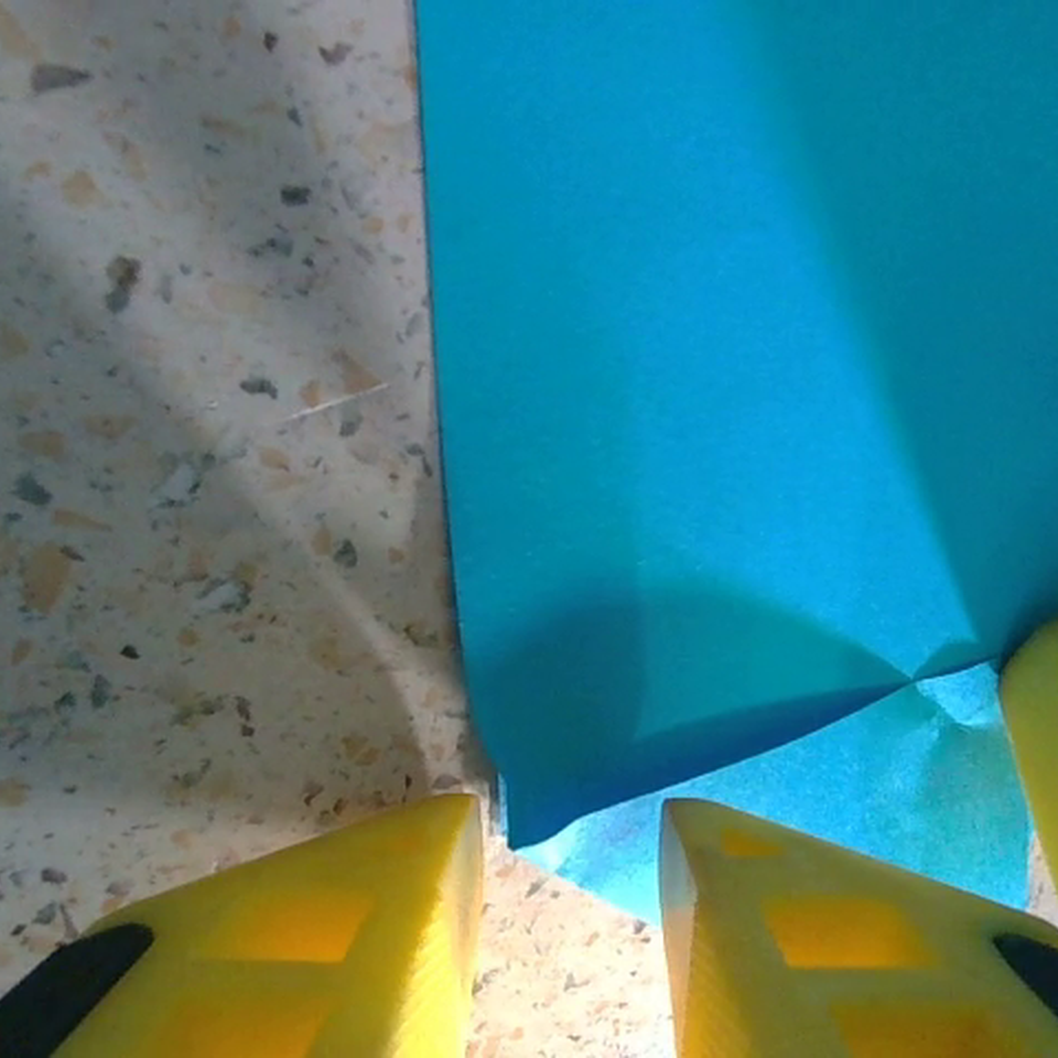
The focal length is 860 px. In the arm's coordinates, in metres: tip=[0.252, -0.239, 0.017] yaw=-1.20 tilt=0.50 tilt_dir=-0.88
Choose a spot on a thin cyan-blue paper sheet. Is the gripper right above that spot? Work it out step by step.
Thin cyan-blue paper sheet: pixel (801, 276)
Going straight down, the gripper lands at: (545, 812)
Error right in the image ≈ 0.031 m
Error up in the image ≈ 0.058 m
Image right, in the arm's axes = (cos(yaw), sin(yaw)) = (cos(-1.20), sin(-1.20)) = (0.362, -0.932)
Image up, in the arm's axes = (-sin(yaw), cos(yaw)) = (0.932, 0.362)
Move = error right × image right + error up × image up = 0.031 × (0.362, -0.932) + 0.058 × (0.932, 0.362) = (0.065, -0.008) m
Goal = tip + move = (0.252, -0.239) + (0.065, -0.008) = (0.317, -0.247) m
Distance to move = √(0.065² + (-0.008)²) = 0.065 m
Lined up (within 0.02 m)? 0.065 ≥ 0.02, so no
